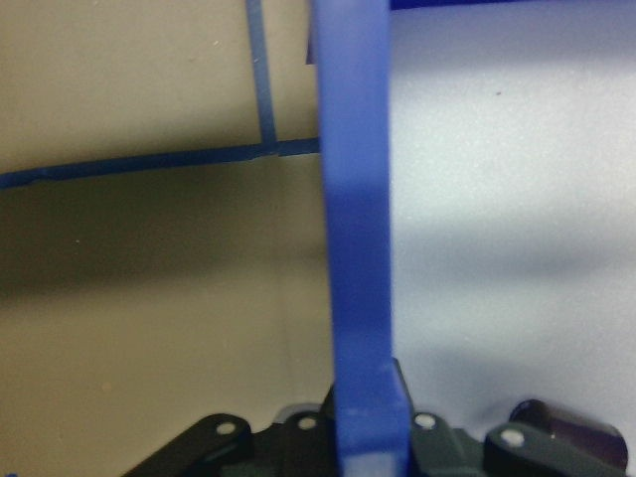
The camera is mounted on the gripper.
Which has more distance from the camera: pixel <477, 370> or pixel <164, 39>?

pixel <477, 370>

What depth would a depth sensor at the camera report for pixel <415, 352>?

13.6 inches

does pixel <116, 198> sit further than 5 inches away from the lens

yep

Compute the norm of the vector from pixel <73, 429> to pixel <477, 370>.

12.7 inches

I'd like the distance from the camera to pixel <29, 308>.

13.4 inches

